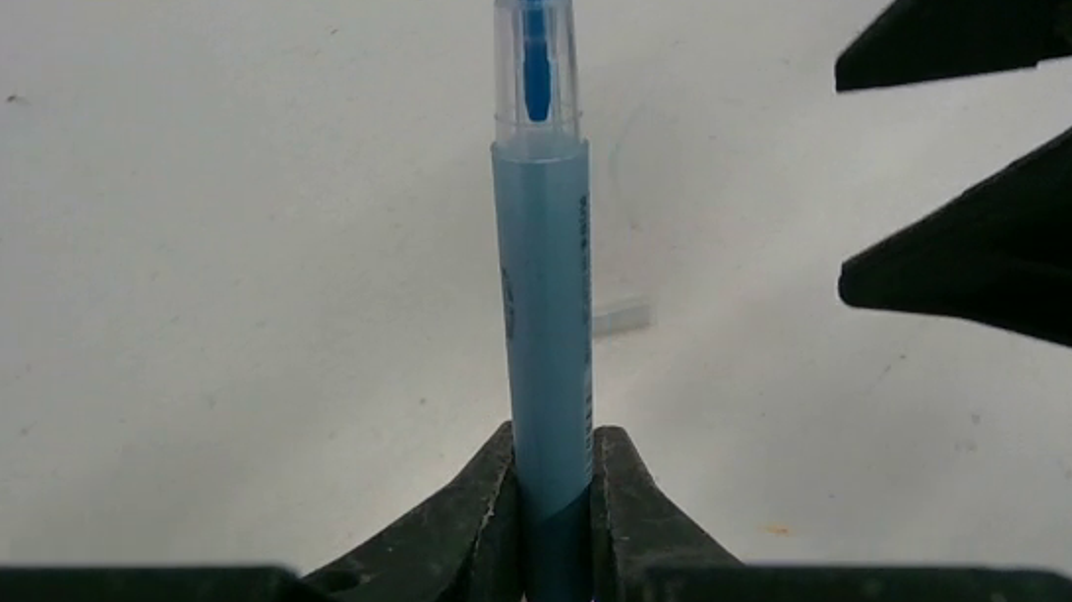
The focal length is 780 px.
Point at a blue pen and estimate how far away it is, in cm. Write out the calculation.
Pixel: (539, 150)
Edge pixels: (501, 256), (589, 253)
Apparent size = sqrt((589 - 501)**2 + (256 - 253)**2) = 88 px
Actual size ~ 1.0 cm
Depth = focal length * actual size / apparent size = 780 * 1.0 / 88 = 8.9 cm
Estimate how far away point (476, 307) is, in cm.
36.6
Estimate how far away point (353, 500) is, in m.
0.323
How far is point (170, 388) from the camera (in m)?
0.325
